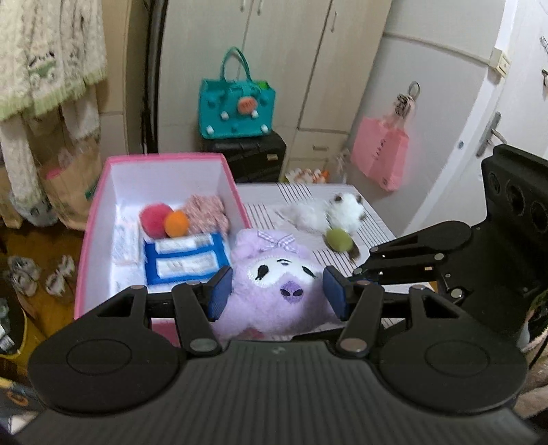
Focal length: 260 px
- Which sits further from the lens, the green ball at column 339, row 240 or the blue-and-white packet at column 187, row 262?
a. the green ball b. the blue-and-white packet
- a.
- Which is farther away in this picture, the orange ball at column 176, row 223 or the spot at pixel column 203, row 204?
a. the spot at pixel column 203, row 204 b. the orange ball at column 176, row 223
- a.
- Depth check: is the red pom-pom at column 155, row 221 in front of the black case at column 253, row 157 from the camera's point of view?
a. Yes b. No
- a.
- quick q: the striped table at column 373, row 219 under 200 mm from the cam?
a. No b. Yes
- a.
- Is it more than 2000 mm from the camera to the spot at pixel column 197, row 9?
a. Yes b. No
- b.
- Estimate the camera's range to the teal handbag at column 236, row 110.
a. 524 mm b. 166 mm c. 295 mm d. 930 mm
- d.
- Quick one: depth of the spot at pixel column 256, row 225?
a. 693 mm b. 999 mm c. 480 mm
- c.
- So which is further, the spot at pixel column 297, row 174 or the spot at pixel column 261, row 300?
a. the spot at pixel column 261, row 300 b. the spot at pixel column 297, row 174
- b.
